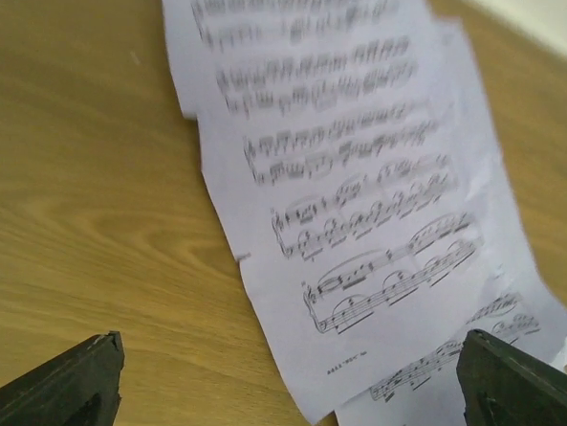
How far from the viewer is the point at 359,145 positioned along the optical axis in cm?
25.8

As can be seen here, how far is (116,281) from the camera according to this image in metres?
0.187

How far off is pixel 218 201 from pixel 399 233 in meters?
0.121

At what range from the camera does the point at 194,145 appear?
0.218 metres

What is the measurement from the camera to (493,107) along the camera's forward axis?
1.051 feet

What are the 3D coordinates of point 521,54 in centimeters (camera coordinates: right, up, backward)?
(22.5, 15.0, -35.2)

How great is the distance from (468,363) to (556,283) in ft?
0.918

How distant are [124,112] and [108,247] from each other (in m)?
0.075

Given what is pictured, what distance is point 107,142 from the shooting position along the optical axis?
0.659 ft

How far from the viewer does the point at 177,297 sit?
196mm

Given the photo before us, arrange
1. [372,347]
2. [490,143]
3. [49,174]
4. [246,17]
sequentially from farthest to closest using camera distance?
1. [490,143]
2. [246,17]
3. [372,347]
4. [49,174]

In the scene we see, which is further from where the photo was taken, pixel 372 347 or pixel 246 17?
pixel 246 17

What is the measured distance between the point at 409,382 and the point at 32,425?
221 mm

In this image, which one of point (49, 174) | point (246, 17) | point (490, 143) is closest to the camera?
point (49, 174)

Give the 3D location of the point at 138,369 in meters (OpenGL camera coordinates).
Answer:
(-0.071, -0.077, -0.181)

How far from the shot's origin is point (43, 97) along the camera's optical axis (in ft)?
0.639

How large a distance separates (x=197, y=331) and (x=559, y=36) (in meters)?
0.448

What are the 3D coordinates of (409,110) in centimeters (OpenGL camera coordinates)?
(9.4, 7.6, -28.0)

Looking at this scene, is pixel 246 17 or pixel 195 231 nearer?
pixel 195 231

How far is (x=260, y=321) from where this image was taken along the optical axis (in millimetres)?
205

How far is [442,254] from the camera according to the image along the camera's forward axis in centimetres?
25.7

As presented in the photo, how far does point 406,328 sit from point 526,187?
17.8 centimetres
